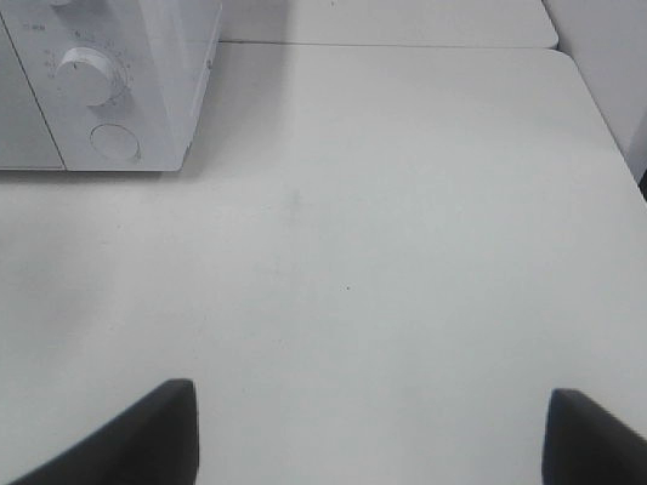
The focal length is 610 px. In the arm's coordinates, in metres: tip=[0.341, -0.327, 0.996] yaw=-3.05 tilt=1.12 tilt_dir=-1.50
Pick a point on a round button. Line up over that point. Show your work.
Round button: pixel (114, 142)
Where the gripper would land: below the picture
Error right in the picture ≈ -0.189 m
Error up in the picture ≈ 0.337 m
Picture right, in the arm's axes = (cos(yaw), sin(yaw)) = (cos(-3.05), sin(-3.05)) = (-0.996, -0.091)
Picture up, in the arm's axes = (-sin(yaw), cos(yaw)) = (0.091, -0.996)
Move = error right · picture right + error up · picture up = -0.189 · (-0.996, -0.091) + 0.337 · (0.091, -0.996) = (0.219, -0.318) m
Target = tip + move = (0.341, -0.327) + (0.219, -0.318) = (0.560, -0.645) m
Length of the move = √(0.219² + (-0.318)²) = 0.386 m
Lined up before moving (within 0.02 m)? 0.386 ≥ 0.02, so no
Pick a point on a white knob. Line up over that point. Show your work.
White knob: pixel (90, 78)
Where the gripper would land: below the picture
Error right in the picture ≈ -0.184 m
Error up in the picture ≈ 0.320 m
Picture right, in the arm's axes = (cos(yaw), sin(yaw)) = (cos(-3.05), sin(-3.05)) = (-0.996, -0.091)
Picture up, in the arm's axes = (-sin(yaw), cos(yaw)) = (0.091, -0.996)
Move = error right · picture right + error up · picture up = -0.184 · (-0.996, -0.091) + 0.320 · (0.091, -0.996) = (0.212, -0.302) m
Target = tip + move = (0.341, -0.327) + (0.212, -0.302) = (0.553, -0.629) m
Length of the move = √(0.212² + (-0.302)²) = 0.369 m
Lined up before moving (within 0.02 m)? 0.369 ≥ 0.02, so no
